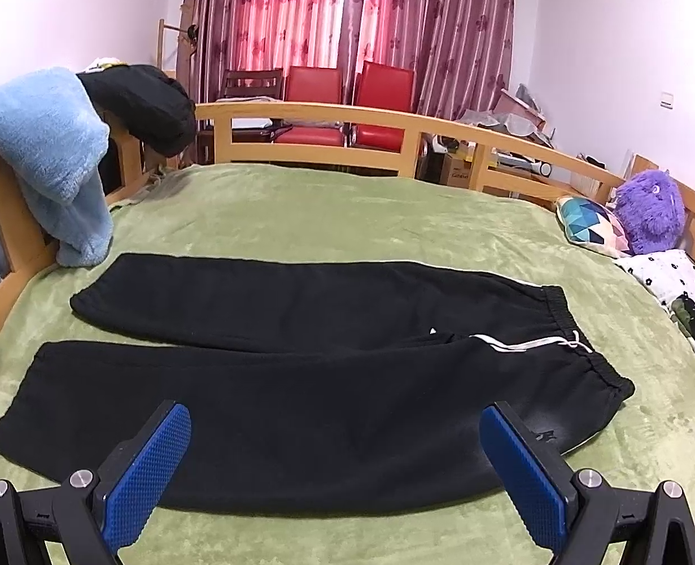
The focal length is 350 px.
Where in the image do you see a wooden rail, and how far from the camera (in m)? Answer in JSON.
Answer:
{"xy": [318, 116], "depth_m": 1.064}

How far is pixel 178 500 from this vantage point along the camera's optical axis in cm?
26.7

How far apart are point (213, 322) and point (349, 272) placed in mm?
265

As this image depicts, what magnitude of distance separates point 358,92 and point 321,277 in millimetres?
1888

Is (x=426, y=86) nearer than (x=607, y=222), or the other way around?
(x=607, y=222)

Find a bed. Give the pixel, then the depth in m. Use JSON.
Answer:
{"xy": [341, 216], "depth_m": 0.899}

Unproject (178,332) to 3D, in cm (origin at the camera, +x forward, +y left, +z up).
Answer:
(46.1, 24.5, -7.0)

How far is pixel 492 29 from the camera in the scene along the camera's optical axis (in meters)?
1.920

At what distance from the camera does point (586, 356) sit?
1.612ft

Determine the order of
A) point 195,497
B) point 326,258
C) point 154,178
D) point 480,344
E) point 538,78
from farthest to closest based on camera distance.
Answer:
point 538,78
point 154,178
point 326,258
point 480,344
point 195,497

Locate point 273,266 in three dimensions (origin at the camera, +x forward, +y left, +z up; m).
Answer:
(0.644, 0.138, 0.030)

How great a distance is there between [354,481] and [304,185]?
0.903m

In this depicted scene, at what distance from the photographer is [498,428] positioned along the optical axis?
97 millimetres

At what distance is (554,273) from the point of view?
31.63 inches

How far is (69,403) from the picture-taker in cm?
32.1

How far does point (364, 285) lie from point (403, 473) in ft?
1.170

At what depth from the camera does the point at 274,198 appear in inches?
37.86

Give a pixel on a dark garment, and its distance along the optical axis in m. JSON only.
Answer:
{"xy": [144, 101], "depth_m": 0.675}

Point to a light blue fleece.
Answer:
(42, 161)

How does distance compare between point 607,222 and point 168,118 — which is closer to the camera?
point 168,118

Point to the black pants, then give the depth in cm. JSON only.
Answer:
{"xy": [318, 382], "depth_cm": 41.4}

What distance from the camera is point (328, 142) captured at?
68.92 inches
